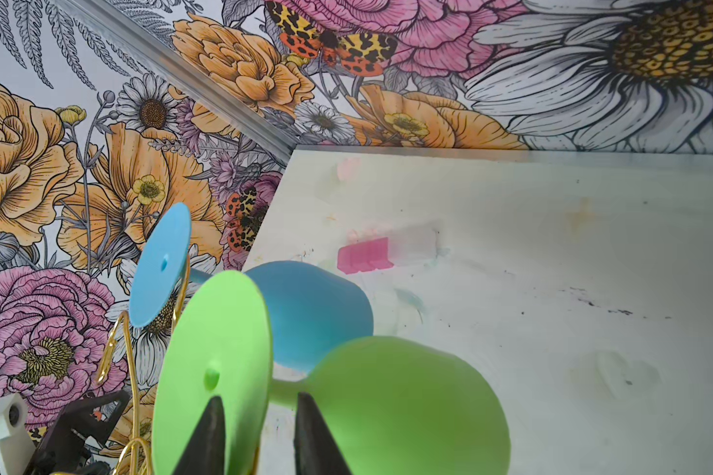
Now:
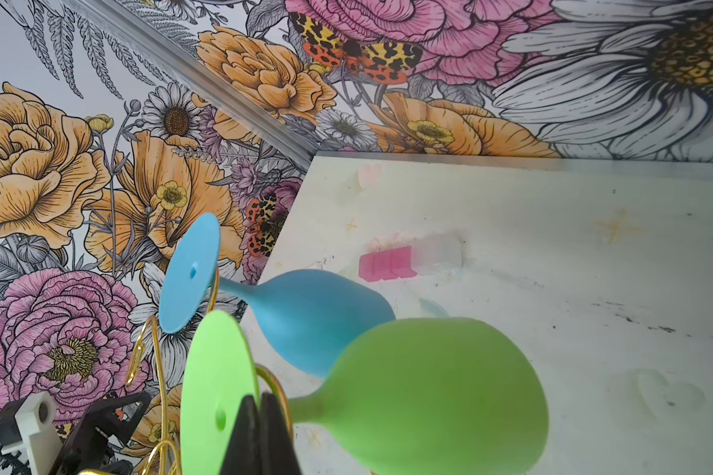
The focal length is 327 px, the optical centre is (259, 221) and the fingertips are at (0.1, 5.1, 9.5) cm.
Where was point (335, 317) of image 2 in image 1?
[314, 309]
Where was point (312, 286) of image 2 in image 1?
[291, 278]
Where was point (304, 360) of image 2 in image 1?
[285, 352]
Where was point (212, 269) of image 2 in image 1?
[182, 260]
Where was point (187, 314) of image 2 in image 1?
[156, 307]
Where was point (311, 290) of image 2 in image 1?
[289, 282]
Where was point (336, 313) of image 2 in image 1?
[315, 306]
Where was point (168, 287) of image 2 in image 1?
[138, 280]
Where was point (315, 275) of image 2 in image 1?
[294, 267]
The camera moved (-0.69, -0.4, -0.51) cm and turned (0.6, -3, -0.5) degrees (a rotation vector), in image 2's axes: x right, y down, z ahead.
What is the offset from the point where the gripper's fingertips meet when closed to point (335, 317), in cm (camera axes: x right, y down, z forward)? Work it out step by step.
Same point in image 1: (314, 309)
Lens distortion: small
Without the rotation = (314, 309) rotated by (-0.6, 3, 0.5) degrees = (331, 314)
Shift in x = 331 - 335 = -4 px, too small to triangulate
Depth ≈ 24.3 cm
Right of the camera ≈ 5.6 cm
Down from the camera ≈ 6.6 cm
Offset = (right, down, depth) - fingertips = (5.6, 6.6, 24.3) - (0.1, 5.1, 9.5) = (5.5, 1.5, 14.8) cm
Would closing now pinch that exact spot? no
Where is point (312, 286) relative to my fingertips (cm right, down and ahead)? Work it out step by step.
Same point in image 1: (291, 278)
Lens distortion: small
Without the rotation = (291, 278) rotated by (-0.6, 3, 0.5) degrees = (308, 282)
Shift in x = 308 - 312 = -4 px, too small to triangulate
Depth ≈ 25.4 cm
Right of the camera ≈ 4.1 cm
Down from the camera ≈ 4.7 cm
Offset = (right, down, depth) - fingertips = (4.1, 4.7, 25.4) - (0.1, 5.1, 9.5) = (4.0, -0.4, 15.9) cm
Would closing now pinch that exact spot? no
